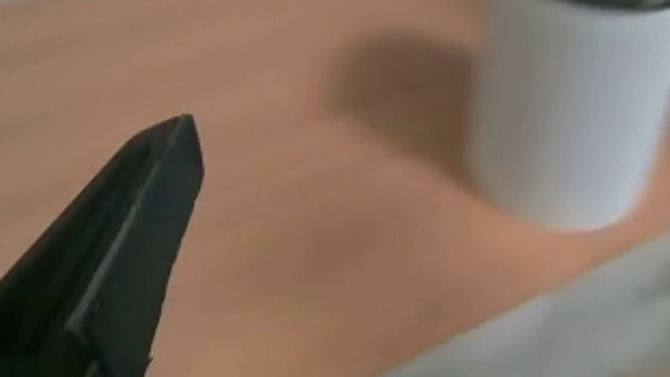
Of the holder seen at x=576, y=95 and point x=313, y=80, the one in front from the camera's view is the holder seen at x=576, y=95.
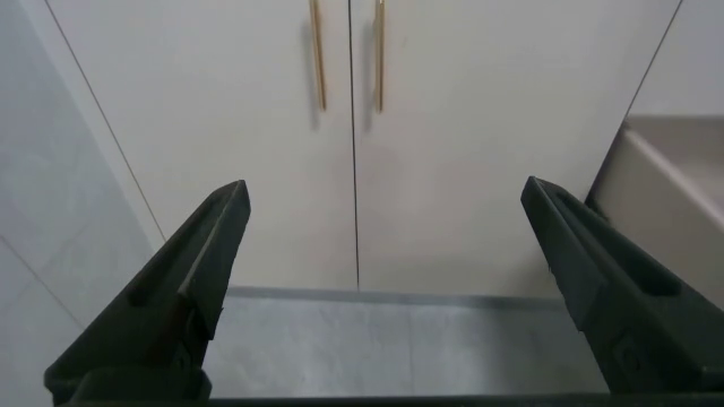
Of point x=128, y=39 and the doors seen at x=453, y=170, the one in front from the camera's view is point x=128, y=39.
